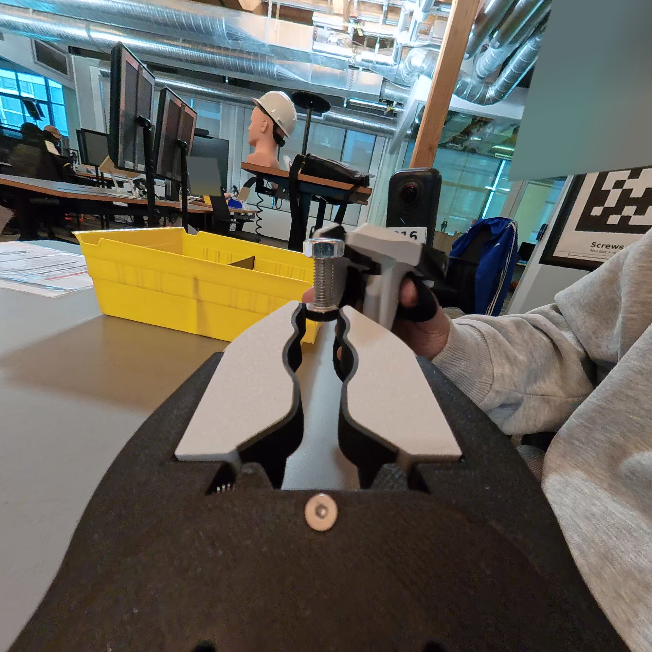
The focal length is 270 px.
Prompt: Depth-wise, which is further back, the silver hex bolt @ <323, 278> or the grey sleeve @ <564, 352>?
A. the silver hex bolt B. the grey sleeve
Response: B.

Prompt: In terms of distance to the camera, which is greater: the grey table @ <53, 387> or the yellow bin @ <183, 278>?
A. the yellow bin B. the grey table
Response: A.

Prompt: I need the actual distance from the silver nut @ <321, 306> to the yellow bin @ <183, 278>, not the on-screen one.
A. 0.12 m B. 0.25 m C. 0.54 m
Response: B.

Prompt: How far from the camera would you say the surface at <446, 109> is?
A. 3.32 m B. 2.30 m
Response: B.

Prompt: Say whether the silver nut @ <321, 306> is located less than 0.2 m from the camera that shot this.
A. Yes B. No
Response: A.

